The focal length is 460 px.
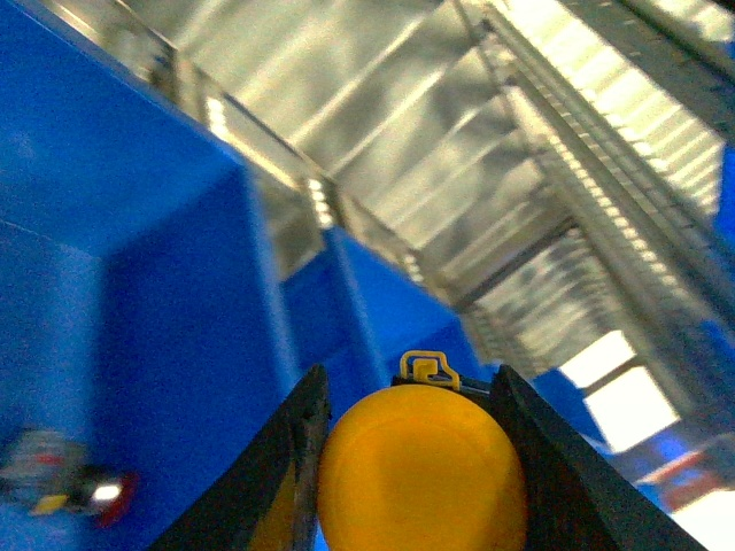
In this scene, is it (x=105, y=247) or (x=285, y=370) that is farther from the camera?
(x=105, y=247)

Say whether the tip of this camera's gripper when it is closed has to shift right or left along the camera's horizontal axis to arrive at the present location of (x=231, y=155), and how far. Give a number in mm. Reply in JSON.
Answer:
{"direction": "left", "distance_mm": 136}

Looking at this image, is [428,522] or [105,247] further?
[105,247]

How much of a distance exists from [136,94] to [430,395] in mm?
368

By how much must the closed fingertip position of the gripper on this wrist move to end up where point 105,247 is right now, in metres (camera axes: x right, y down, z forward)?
(-0.270, -0.056, 0.350)

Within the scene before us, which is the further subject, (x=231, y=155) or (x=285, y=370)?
(x=231, y=155)

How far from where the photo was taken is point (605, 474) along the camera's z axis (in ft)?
0.228

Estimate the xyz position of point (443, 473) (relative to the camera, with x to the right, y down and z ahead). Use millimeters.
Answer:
(13, 32, 76)

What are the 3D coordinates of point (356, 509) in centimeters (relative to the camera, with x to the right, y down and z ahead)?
(-0.2, 3.8, 7.6)

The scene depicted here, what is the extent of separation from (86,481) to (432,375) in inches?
12.49

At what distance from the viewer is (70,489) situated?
30.5 cm

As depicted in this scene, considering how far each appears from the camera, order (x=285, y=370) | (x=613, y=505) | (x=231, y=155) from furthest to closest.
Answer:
(x=231, y=155) > (x=285, y=370) > (x=613, y=505)

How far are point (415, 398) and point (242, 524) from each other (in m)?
0.034

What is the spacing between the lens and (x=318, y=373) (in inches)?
3.74

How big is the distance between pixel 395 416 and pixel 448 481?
13 millimetres

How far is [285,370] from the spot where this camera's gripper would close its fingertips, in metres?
0.217

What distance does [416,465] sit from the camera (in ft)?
0.250

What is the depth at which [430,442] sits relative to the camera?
7.7cm

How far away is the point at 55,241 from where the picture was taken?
0.428 m

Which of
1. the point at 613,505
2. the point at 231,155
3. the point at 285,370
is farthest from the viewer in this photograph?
the point at 231,155

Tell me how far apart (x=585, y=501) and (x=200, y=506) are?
0.056 m

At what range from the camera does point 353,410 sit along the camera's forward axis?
8.4cm

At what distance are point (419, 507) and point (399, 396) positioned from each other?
0.018 meters

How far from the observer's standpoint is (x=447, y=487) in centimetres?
7.5

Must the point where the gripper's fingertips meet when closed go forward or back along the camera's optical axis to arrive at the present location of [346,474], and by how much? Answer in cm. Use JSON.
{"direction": "back", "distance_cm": 2.4}

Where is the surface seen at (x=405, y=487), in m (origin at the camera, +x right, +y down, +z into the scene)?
(0.006, 0.034, 0.076)

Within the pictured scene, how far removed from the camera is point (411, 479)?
0.076 meters
